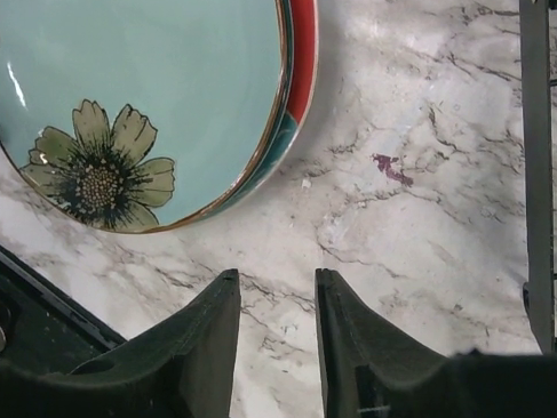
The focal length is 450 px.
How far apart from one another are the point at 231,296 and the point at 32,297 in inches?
12.01

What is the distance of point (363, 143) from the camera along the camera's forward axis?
0.25 m

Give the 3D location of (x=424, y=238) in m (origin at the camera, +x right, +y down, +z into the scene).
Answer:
(0.082, 0.016, 0.247)

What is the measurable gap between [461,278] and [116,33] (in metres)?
0.24

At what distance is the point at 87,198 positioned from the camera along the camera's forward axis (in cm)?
27.5

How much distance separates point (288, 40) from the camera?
8.42 inches

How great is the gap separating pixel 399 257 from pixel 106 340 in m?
0.23

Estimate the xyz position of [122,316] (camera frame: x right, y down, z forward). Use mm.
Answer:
(-115, 80, 333)

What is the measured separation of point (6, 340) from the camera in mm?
373

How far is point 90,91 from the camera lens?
273 millimetres

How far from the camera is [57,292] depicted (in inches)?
13.86

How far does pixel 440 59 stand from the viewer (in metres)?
0.23

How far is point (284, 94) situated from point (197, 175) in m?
0.07

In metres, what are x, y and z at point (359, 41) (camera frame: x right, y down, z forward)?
(0.044, -0.090, 0.241)

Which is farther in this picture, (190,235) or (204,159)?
(190,235)

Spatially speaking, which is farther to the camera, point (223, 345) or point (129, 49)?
point (129, 49)

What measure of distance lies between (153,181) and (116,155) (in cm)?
3.0

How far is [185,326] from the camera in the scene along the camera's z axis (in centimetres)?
9.6

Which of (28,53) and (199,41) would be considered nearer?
(199,41)

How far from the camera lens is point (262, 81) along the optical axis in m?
0.22

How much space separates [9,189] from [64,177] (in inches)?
3.96

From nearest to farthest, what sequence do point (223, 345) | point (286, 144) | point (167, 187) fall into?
point (223, 345)
point (286, 144)
point (167, 187)

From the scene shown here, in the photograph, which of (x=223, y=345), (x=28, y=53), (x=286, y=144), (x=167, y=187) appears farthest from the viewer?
(x=28, y=53)
